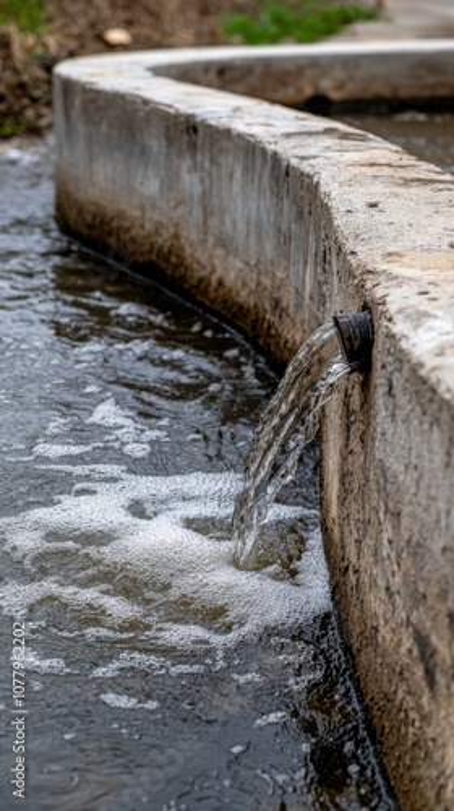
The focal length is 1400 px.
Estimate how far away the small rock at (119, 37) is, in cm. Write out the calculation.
Edges: (102, 37), (131, 37)
Physical span: about 28.6 cm
Span in pixels = 131 - 102 = 29 px
Depth = focal length * physical span / span in pixels = 1400 * 28.6 / 29 = 1380.7 cm
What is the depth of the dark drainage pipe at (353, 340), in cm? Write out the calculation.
Edges: (351, 312), (362, 372)
Physical span: about 14.1 cm
Span in pixels = sqrt((362 - 351)^2 + (372 - 312)^2) = 61 px
Depth = focal length * physical span / span in pixels = 1400 * 14.1 / 61 = 323.6 cm
